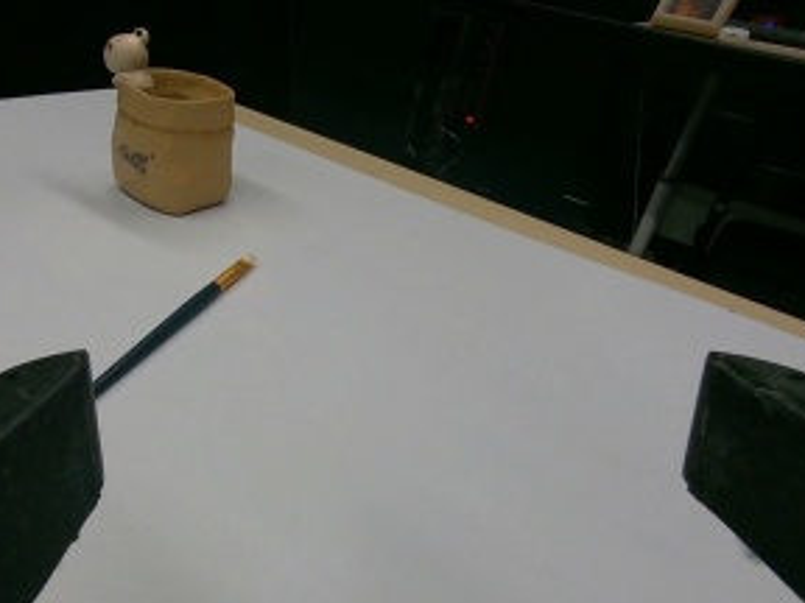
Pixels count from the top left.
| the tan cup width, estimated | 78 millimetres |
| the pencil camera depth | 318 millimetres |
| measured distance the tan cup at (x=174, y=118) to the pencil at (x=202, y=300) | 129 millimetres |
